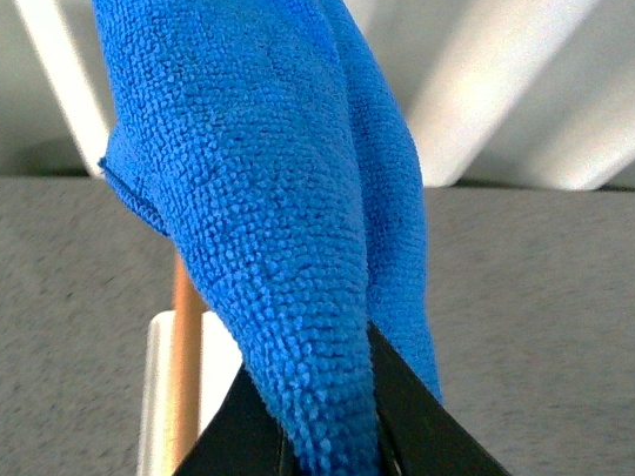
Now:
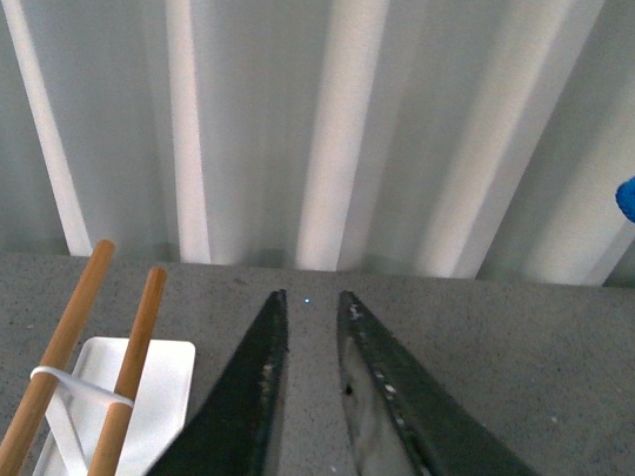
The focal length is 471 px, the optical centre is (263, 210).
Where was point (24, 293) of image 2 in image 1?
[46, 243]
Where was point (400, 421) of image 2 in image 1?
on the gripper
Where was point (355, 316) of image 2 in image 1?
on the gripper
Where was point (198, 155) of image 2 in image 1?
hidden
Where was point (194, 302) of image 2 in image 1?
hidden
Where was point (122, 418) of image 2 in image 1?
out of view
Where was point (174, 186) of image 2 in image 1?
hidden
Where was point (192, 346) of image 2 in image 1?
hidden
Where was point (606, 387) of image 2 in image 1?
out of view
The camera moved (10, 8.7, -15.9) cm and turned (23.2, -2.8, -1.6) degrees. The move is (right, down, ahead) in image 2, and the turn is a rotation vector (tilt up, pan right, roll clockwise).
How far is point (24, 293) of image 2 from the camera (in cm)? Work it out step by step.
Match in image 1: (46, 243)
Lens distortion: small
Corrected for the turn = (46, 243) rotated by (-23.2, 2.8, 1.6) degrees = (46, 442)
Shift in y = 442 − 293 = 149 px
Pixels from centre = 442 − 210 = 232 px
Depth = (focal length × move down − pixels from centre × move ahead) / shift = (471 × 8.7 − 232 × (-15.9)) / 149 = (4097.7 − (-3688.8)) / 149 = 7786.5 / 149 = 52.3 cm
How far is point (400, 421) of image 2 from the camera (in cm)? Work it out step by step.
Match in image 1: it moves with the camera, so can't triangulate
Depth by eye ≈ 6.5 cm
